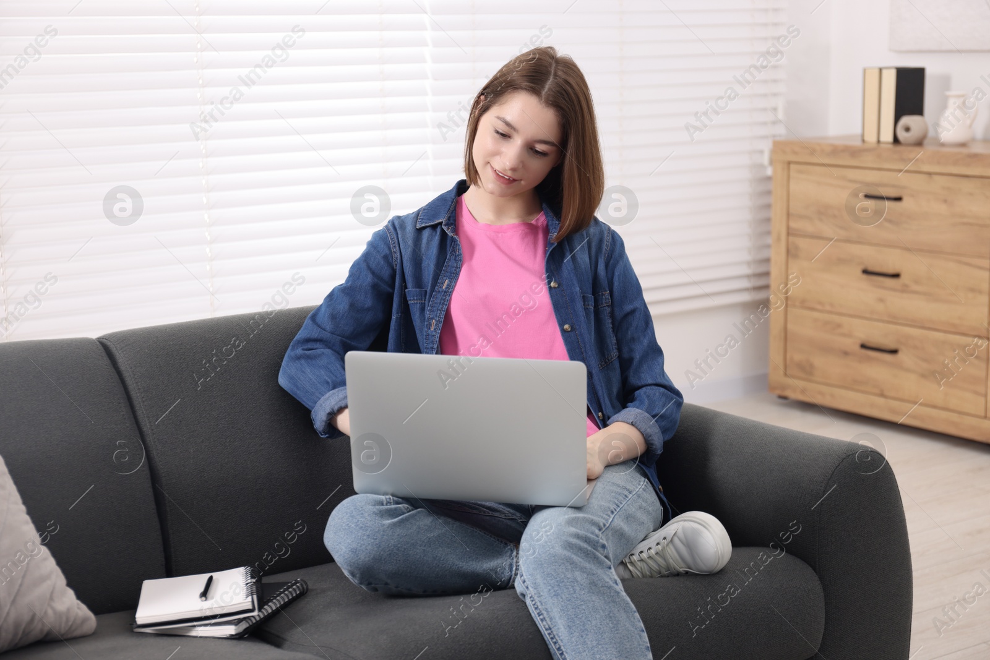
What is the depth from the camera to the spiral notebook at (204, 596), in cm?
142.3
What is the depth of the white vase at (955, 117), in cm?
315.4
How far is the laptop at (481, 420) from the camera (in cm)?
138.2
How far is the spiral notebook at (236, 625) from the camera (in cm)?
139.6
